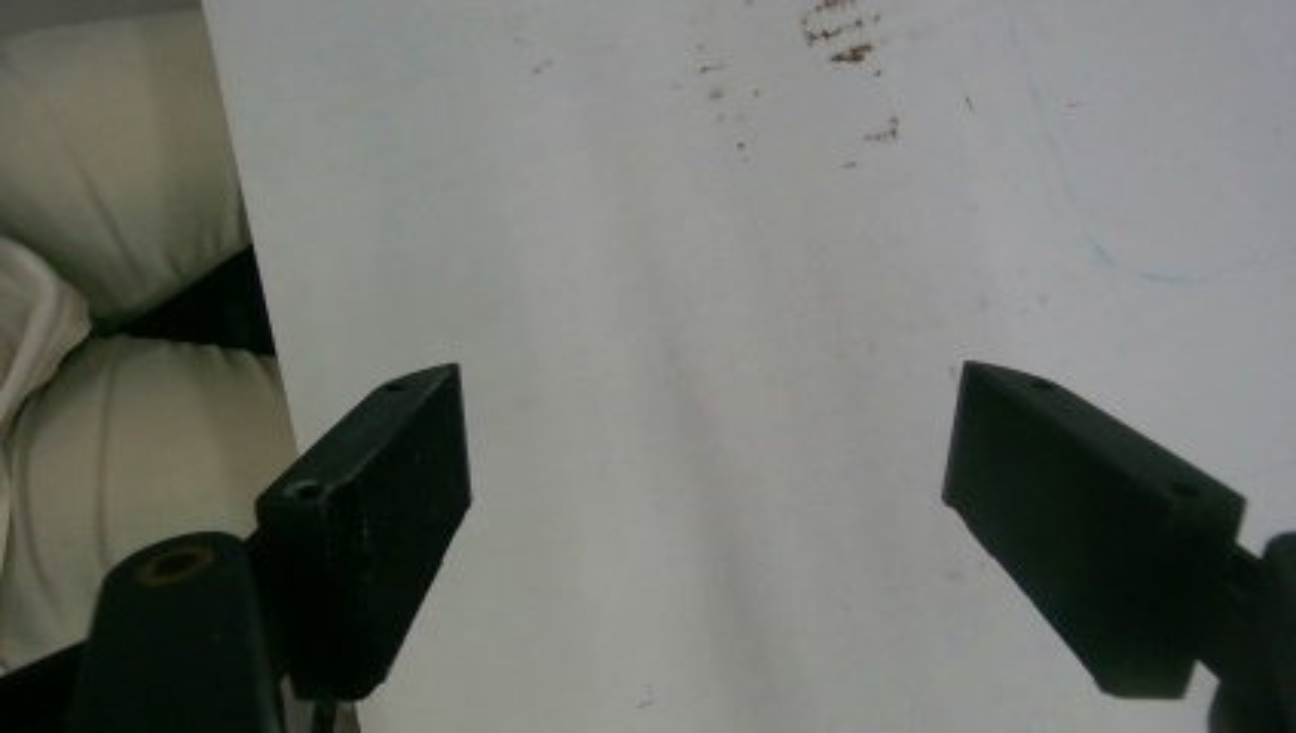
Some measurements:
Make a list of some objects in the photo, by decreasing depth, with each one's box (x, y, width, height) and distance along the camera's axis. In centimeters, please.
beige cushion: [0, 12, 248, 312]; 38.2 cm
beige cushion: [0, 339, 296, 330]; 36.7 cm

